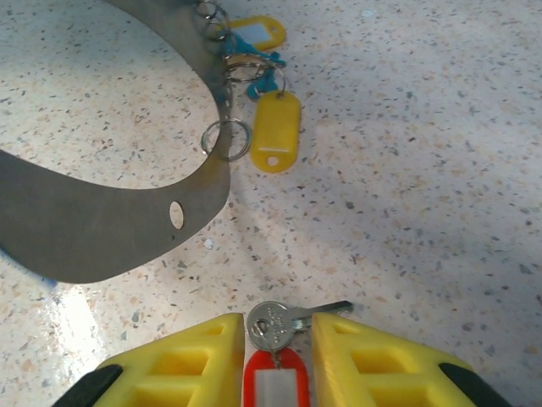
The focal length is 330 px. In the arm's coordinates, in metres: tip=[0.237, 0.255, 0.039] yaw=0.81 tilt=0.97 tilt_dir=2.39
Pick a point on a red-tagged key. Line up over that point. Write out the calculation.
Red-tagged key: at (271, 326)
Going straight down, the gripper lands at: (278, 343)
Error right in the image ≈ -0.002 m
Error up in the image ≈ 0.005 m
Image right, in the arm's axes = (cos(yaw), sin(yaw)) = (cos(0.81), sin(0.81)) = (0.689, 0.724)
Image up, in the arm's axes = (-sin(yaw), cos(yaw)) = (-0.724, 0.689)
Move = error right × image right + error up × image up = -0.002 × (0.689, 0.724) + 0.005 × (-0.724, 0.689) = (-0.005, 0.002) m
New position = tip + move = (0.237, 0.255) + (-0.005, 0.002) = (0.232, 0.257) m
Length of the move = √((-0.005)² + 0.002²) = 0.005 m
Lined up before moving (within 0.02 m)? 0.005 < 0.02, so yes
